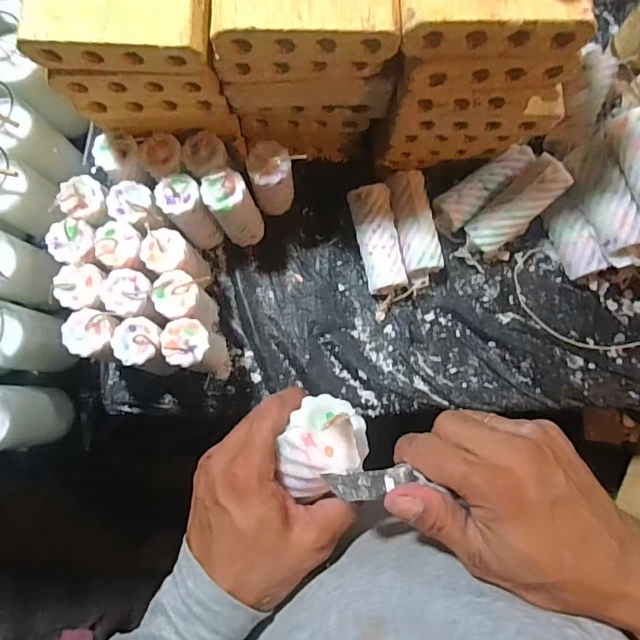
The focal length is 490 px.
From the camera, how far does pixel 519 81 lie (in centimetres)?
46.7

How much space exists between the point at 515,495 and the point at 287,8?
0.40 m

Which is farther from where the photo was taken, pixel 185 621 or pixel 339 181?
pixel 339 181

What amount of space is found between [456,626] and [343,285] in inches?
18.12

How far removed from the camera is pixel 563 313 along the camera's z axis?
657mm

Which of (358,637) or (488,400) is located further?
(488,400)

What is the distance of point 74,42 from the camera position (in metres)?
0.41

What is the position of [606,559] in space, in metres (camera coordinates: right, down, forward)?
(0.149, 0.124, 0.267)

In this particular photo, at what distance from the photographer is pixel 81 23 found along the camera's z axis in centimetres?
40.5

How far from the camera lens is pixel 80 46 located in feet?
1.34

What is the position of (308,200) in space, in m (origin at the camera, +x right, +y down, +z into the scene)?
(-0.018, -0.175, 0.692)

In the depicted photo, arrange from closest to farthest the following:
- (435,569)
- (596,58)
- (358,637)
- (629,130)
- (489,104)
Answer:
(358,637) < (435,569) < (489,104) < (629,130) < (596,58)

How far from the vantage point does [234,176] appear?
55.5cm

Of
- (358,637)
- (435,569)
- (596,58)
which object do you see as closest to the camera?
(358,637)

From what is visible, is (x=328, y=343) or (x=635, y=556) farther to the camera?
(x=328, y=343)

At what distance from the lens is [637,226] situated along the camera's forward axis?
0.57 m

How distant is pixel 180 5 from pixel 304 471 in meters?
0.41

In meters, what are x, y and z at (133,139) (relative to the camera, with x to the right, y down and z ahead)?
(-0.226, -0.220, 0.568)

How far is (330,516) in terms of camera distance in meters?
0.31

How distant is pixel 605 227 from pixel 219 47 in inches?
19.21

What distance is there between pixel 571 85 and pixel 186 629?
75.5cm

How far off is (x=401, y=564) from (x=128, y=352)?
0.36 m

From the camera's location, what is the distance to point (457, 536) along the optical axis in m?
0.28
